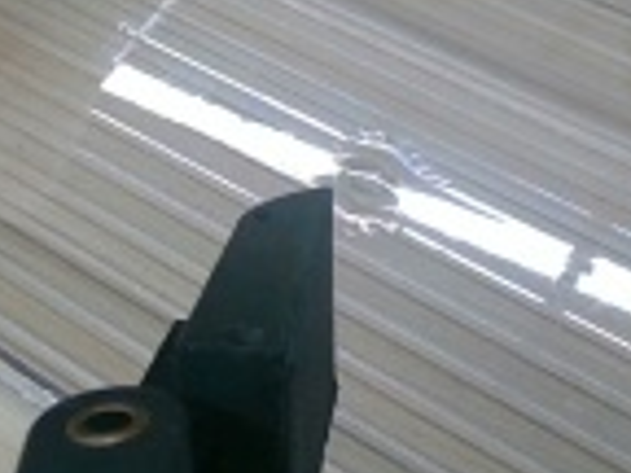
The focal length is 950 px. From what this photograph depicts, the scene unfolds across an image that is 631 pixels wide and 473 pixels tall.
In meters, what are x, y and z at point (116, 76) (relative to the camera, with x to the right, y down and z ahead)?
(-0.048, -0.039, 0.237)

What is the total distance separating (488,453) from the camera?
0.599 feet

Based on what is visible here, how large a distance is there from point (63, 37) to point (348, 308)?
105 millimetres

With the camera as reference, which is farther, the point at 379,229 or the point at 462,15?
the point at 462,15

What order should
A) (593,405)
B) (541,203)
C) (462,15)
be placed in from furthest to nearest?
(462,15), (541,203), (593,405)

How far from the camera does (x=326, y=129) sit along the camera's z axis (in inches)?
8.71

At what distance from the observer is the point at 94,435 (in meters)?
0.071

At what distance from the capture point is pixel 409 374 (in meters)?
0.192

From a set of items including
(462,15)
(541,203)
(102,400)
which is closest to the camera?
(102,400)

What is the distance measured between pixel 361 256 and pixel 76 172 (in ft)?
0.231

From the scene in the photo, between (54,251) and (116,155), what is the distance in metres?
0.026

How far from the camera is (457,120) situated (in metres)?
0.217

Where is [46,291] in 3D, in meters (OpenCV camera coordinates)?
(-0.057, 0.012, 0.213)

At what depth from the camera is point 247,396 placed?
7.6 cm

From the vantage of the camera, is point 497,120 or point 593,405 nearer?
point 593,405

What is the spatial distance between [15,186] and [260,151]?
0.057m

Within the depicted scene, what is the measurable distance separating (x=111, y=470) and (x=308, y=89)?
0.552 feet

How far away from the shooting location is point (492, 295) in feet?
0.645

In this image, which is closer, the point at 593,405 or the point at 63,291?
the point at 593,405

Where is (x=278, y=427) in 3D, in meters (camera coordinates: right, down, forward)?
(-0.003, 0.015, 0.076)

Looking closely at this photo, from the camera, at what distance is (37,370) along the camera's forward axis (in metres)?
0.205

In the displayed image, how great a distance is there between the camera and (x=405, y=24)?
0.232m
